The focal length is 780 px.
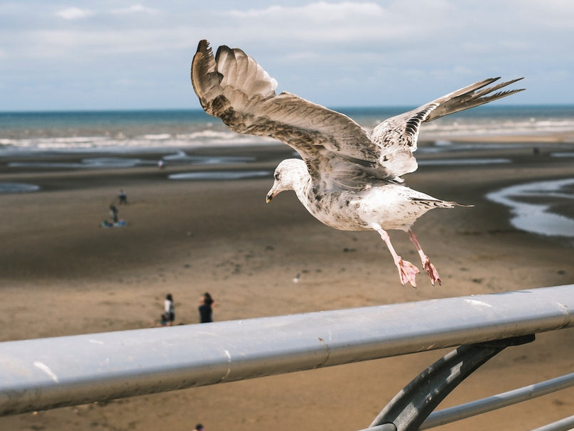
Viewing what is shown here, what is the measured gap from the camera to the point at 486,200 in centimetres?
2728

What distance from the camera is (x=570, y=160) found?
1649 inches

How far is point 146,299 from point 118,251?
5.11 meters

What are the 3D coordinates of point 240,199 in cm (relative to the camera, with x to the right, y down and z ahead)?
(-166, -60, 2892)

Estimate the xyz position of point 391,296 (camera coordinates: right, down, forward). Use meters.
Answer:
(2.01, 1.57, 15.00)

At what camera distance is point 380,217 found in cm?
313

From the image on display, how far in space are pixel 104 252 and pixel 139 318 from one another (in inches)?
259

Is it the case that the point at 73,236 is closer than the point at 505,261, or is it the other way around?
the point at 505,261

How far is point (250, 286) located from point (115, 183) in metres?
19.9

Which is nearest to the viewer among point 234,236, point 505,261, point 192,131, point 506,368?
point 506,368

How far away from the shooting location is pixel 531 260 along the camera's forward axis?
1825 centimetres

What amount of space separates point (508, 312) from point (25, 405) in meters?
0.92

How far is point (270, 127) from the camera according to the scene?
3343 millimetres

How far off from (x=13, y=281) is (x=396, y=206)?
16262 mm

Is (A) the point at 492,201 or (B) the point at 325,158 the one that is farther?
(A) the point at 492,201

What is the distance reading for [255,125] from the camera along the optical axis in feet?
10.9

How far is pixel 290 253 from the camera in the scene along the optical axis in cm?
1984

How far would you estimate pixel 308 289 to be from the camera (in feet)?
53.5

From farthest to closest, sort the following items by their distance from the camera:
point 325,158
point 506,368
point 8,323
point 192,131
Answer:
point 192,131
point 8,323
point 506,368
point 325,158

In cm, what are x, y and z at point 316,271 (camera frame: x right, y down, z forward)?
(68, 126, 1777)

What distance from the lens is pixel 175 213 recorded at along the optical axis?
2649 centimetres

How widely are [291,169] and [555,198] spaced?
25.7 meters

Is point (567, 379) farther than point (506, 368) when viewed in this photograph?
No
